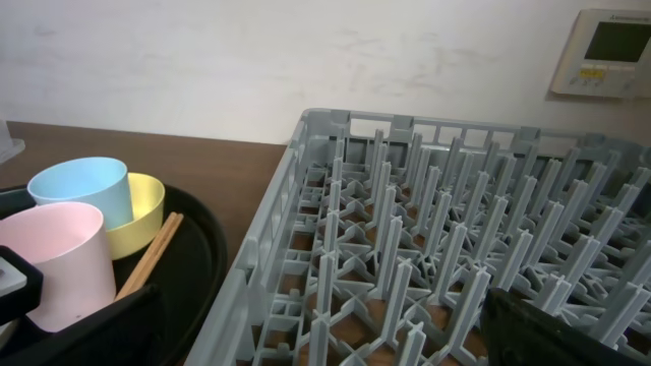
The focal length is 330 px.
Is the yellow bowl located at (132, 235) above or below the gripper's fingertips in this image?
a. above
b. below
a.

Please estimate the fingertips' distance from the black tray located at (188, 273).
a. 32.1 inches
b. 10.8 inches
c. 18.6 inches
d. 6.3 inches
b.

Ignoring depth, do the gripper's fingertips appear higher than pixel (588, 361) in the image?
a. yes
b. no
a.

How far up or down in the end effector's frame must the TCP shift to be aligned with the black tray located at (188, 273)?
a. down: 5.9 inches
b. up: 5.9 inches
a.

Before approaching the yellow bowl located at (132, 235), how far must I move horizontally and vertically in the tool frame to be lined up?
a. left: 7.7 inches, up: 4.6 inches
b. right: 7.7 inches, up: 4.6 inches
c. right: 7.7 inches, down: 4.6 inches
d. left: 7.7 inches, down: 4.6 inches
d.

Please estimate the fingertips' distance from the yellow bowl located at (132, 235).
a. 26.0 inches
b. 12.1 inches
b.

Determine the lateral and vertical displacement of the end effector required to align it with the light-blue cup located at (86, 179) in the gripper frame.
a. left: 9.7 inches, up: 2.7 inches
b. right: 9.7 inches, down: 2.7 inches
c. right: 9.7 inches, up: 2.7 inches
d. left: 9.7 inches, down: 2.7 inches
d.

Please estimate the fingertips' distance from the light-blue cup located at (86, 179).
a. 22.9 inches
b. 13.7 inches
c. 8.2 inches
b.

